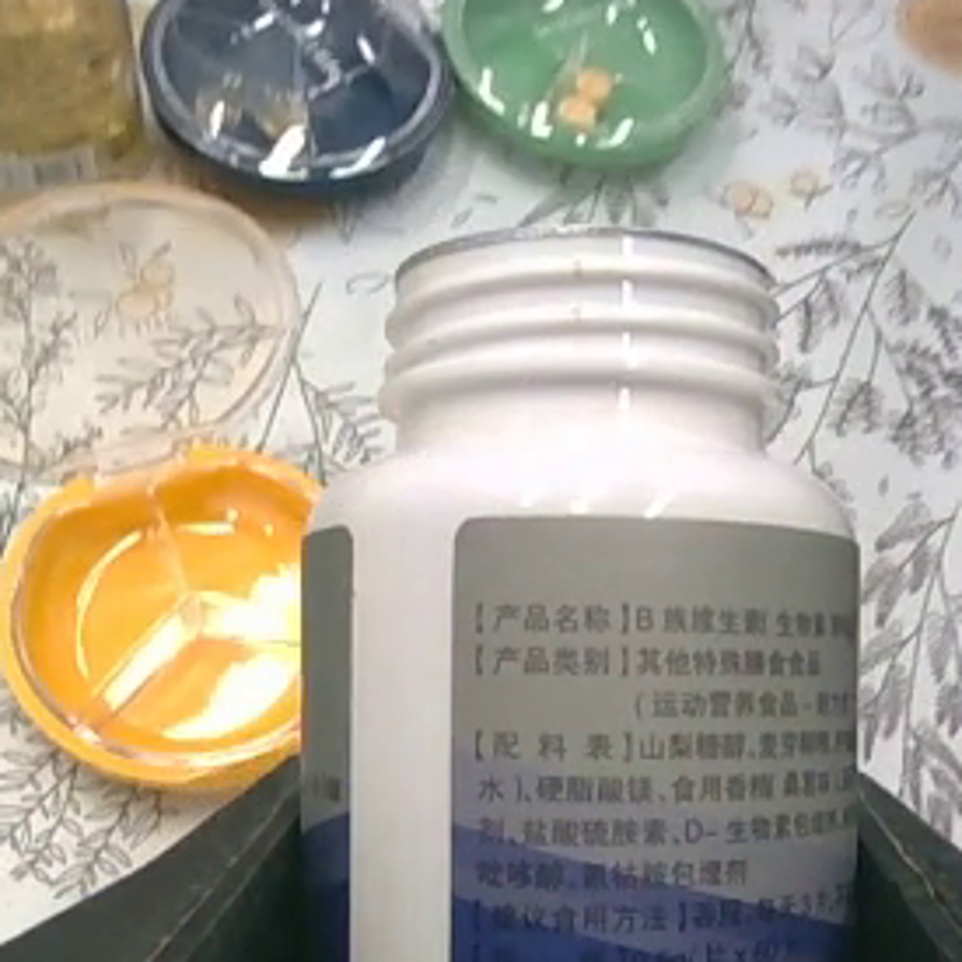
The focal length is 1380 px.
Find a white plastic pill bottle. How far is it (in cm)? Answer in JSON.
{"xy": [578, 610], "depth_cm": 10.2}
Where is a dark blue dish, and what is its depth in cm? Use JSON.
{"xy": [292, 78], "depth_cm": 33.5}
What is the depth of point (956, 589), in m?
0.327
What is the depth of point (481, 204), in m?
0.350
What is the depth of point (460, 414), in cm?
11.3
